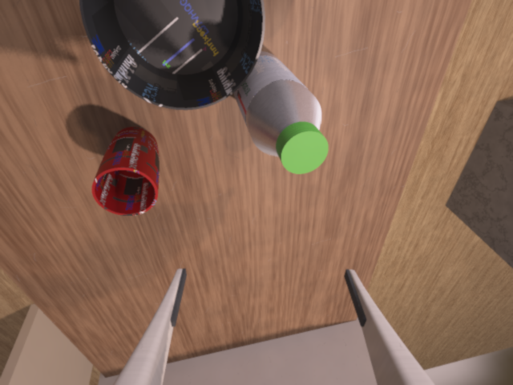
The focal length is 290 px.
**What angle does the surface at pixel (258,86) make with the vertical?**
0°

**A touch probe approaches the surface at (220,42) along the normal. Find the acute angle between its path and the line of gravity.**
0°

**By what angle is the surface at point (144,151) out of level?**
88°

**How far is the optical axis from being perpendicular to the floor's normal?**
50°

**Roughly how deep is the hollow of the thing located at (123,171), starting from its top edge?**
74 millimetres

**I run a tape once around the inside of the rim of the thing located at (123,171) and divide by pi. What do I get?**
45 millimetres

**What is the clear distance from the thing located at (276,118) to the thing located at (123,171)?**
86 millimetres

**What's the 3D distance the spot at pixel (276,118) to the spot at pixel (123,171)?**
176 millimetres

